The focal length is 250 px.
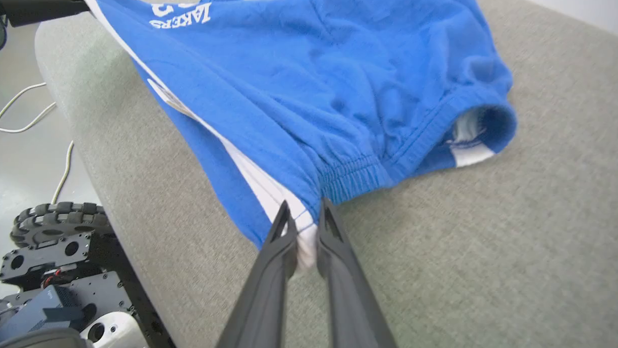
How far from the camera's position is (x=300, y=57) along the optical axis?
20.0cm

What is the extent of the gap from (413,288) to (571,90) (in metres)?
0.203

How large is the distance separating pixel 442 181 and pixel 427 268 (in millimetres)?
54

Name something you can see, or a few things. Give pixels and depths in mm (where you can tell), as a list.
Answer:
- black treaded wheel (57, 224): 380 mm
- gathered elastic waistband (359, 176): 139 mm
- white cable (11, 131)

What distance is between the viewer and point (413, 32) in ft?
0.624

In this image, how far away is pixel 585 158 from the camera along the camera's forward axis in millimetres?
155

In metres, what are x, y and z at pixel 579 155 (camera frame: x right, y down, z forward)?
(0.178, -0.012, 0.156)

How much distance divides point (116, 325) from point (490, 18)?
1.934 ft

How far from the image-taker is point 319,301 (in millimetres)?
139

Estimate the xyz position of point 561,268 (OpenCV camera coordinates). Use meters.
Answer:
(0.135, 0.051, 0.127)

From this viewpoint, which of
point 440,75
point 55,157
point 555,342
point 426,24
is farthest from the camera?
point 55,157

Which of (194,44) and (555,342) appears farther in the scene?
(194,44)

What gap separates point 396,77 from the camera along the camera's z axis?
17.7cm

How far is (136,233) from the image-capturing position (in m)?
0.197

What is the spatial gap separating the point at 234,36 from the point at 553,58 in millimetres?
280

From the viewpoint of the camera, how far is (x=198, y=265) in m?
0.169

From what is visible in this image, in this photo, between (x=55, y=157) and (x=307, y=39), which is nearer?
(x=307, y=39)

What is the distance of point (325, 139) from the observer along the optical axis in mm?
141
